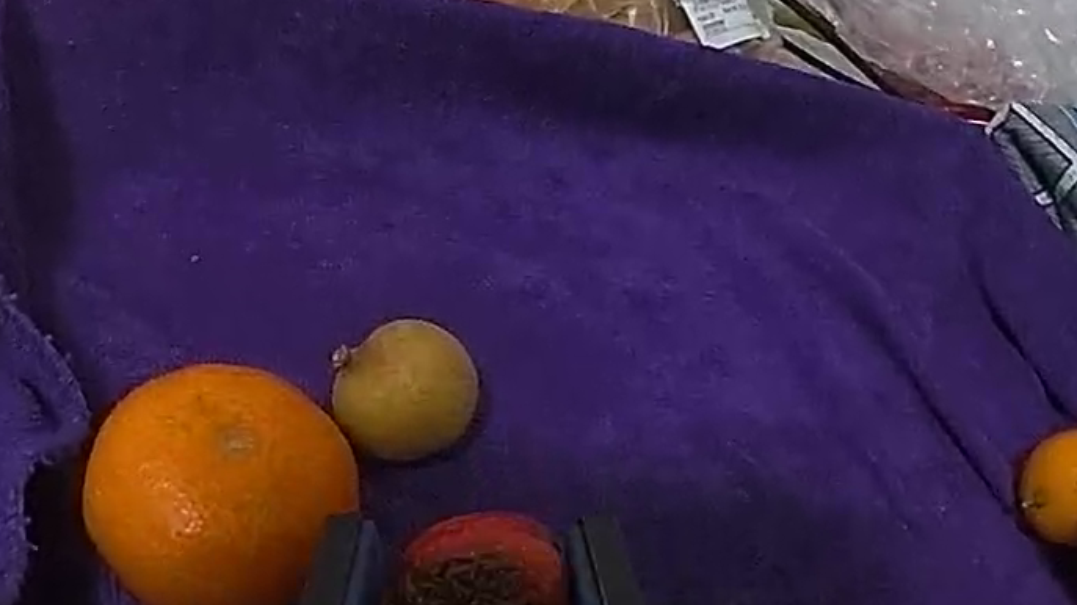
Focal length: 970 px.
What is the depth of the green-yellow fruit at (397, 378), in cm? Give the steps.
Actual size ≈ 2.3 cm
Opposite edges: (370, 335), (442, 450)
Apparent size = √((442 - 370)² + (450 - 335)²) = 136 px
Depth = focal length · actual size / apparent size = 970 · 2.3 / 136 = 16.4 cm
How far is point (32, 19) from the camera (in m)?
0.201
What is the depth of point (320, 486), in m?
0.135
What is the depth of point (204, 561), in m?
0.124
